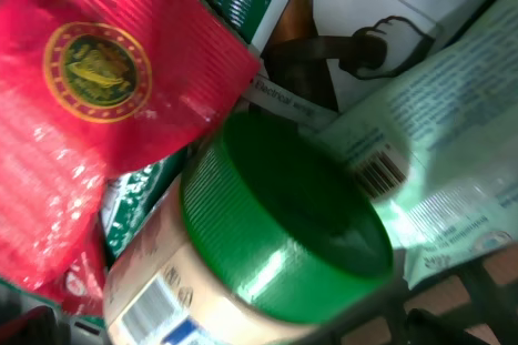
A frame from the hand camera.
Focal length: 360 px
In the frame, the barcode at (154,311) relative to the green ribbed lid at (287,234) is on the left.
Carrying the thin red crinkly packet at (103,79) to the green ribbed lid at (287,234) means a horizontal move to the right in the frame.
In this shot, the vertical image direction of the thin red crinkly packet at (103,79) with respect to the green ribbed lid at (287,234) is up.
The answer for where the green ribbed lid at (287,234) is vertically in the image relative to the barcode at (154,311) is up.
